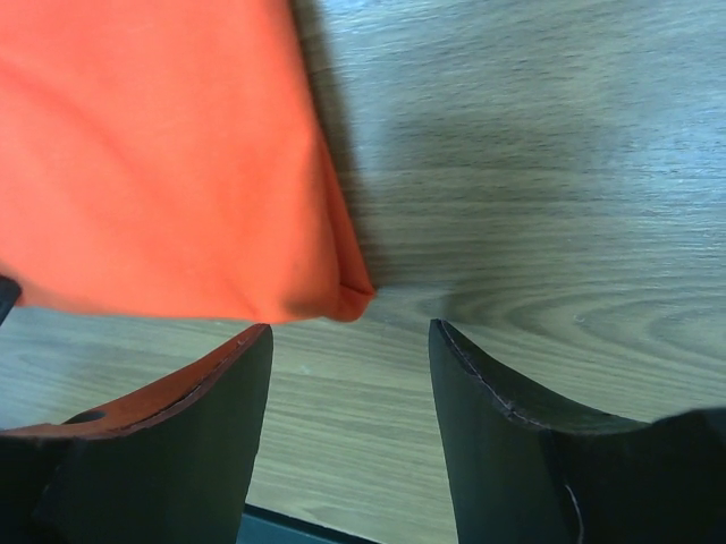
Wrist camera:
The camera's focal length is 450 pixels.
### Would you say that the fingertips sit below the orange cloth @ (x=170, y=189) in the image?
Yes.

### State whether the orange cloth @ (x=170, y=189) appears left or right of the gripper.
Left.

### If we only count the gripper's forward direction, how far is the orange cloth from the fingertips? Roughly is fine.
About 4 cm.

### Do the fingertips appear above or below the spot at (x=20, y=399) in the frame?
Above.

